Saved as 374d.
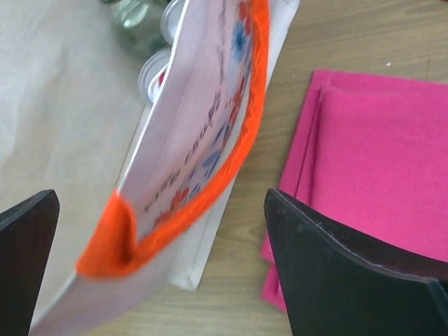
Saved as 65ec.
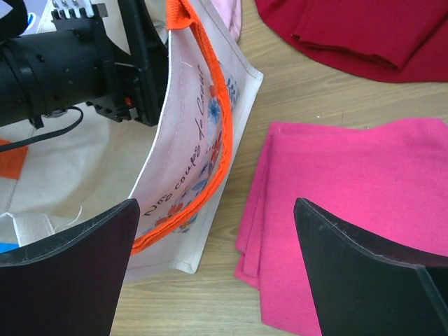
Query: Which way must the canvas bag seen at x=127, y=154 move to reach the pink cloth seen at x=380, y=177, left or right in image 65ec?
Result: right
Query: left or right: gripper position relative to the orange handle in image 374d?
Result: right
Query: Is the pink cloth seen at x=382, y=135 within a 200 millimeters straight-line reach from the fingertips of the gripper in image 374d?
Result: No.
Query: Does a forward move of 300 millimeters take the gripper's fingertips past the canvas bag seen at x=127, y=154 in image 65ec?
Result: Yes.
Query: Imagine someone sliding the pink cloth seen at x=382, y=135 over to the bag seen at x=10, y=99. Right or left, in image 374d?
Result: left
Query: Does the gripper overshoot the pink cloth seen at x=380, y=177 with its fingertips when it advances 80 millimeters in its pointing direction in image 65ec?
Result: No.
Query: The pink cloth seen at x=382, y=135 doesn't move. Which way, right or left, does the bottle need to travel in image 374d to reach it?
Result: right
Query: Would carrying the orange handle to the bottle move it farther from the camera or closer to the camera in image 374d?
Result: farther
